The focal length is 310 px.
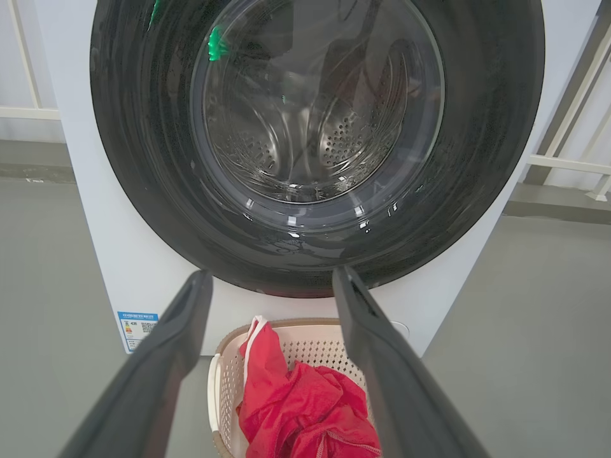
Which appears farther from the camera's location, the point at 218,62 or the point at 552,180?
the point at 552,180

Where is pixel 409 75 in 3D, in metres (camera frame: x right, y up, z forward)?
(0.113, 0.168, 0.341)

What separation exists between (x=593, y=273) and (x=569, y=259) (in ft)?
0.244

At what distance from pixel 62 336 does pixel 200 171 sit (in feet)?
1.531

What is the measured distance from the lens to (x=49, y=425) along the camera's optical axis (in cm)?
42.4

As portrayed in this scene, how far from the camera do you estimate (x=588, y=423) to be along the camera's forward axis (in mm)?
551

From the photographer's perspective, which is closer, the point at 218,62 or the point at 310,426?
the point at 218,62

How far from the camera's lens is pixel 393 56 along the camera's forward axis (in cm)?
32.9

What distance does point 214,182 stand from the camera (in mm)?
379

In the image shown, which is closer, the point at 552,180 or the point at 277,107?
the point at 277,107

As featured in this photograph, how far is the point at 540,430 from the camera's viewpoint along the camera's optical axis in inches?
20.95

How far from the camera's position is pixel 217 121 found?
1.137 feet

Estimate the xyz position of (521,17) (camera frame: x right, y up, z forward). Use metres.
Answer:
(0.199, 0.195, 0.285)

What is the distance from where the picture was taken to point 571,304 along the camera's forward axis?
2.737ft

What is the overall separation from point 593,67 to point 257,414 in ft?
4.368

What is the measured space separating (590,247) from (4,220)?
1818mm

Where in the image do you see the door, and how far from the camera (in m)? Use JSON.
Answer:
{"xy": [479, 159], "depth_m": 0.366}

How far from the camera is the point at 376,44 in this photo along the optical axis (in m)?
0.321
